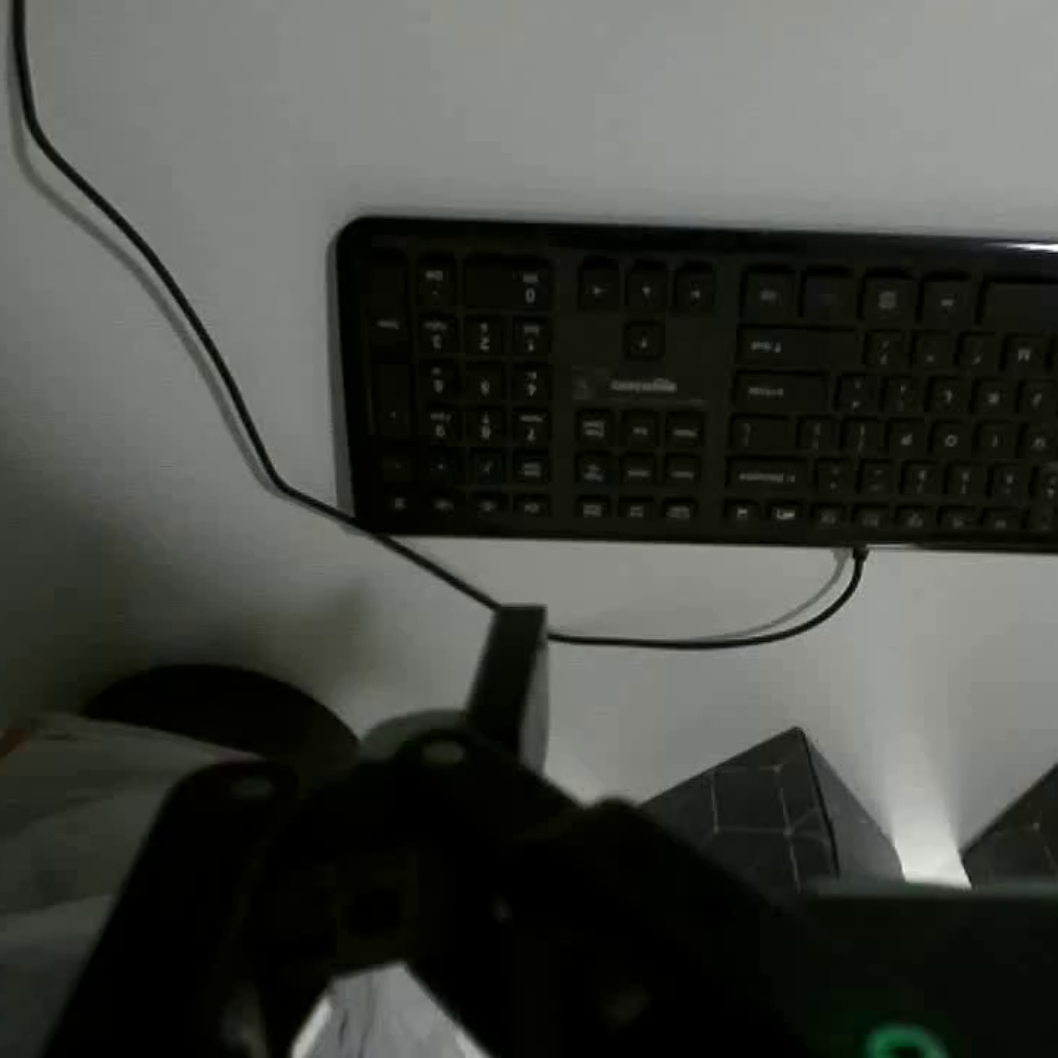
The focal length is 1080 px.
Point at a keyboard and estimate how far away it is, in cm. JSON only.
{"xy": [628, 384], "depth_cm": 44.2}
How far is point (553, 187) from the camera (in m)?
0.42
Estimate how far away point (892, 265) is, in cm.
42.0
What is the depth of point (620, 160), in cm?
41.3
